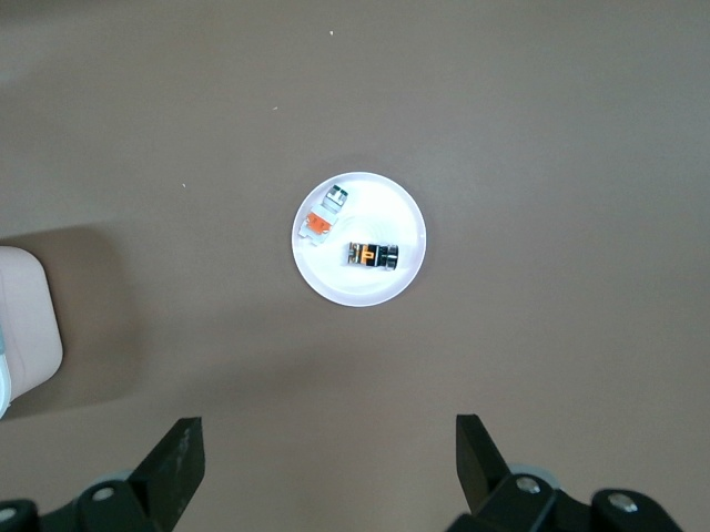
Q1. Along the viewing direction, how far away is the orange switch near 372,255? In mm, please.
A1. Somewhere near 579 mm.

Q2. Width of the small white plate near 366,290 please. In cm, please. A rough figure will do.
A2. The small white plate near 366,290: about 19 cm.

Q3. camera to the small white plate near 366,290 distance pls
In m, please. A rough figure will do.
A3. Somewhere near 0.61 m.

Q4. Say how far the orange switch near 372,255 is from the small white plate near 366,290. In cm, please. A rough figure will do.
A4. About 6 cm.

